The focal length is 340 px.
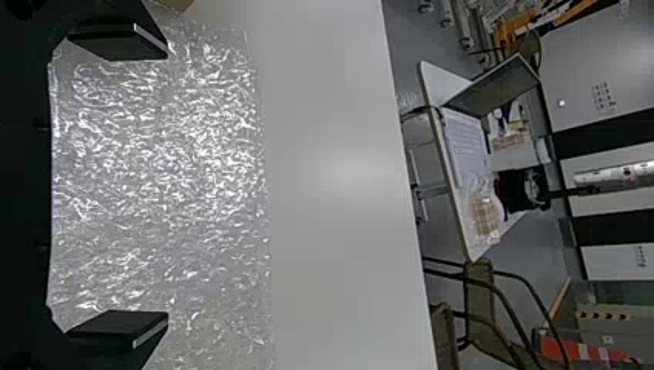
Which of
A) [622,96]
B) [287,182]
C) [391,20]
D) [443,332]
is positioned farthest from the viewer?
[622,96]

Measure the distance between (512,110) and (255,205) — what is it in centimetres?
161.1

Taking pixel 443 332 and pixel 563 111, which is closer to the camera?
pixel 443 332

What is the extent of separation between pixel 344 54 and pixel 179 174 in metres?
0.302

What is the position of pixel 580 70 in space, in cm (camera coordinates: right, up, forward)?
(637.9, 291.6, 852.3)

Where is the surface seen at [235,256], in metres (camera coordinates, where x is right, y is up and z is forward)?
(-0.071, -0.053, 0.244)

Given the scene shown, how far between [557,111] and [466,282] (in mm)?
9468

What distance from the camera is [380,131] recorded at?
0.476m

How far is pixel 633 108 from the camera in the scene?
7.924 metres

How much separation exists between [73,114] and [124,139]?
0.089ft

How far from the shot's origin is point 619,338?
5977 millimetres

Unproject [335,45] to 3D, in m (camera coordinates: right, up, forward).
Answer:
(0.004, 0.179, 0.432)

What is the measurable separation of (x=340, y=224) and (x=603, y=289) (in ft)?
35.594

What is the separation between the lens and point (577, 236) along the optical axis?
875.6 cm

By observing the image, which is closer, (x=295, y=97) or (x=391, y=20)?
(x=295, y=97)

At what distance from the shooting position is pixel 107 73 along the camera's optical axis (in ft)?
0.664

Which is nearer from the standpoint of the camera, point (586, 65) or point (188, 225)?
point (188, 225)

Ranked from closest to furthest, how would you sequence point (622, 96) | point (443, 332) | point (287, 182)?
point (287, 182)
point (443, 332)
point (622, 96)

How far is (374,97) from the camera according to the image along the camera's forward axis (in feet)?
1.587

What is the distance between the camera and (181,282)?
213 mm

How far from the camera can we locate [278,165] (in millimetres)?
310

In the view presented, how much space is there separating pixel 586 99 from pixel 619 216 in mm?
3039

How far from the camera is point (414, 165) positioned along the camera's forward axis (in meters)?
2.169
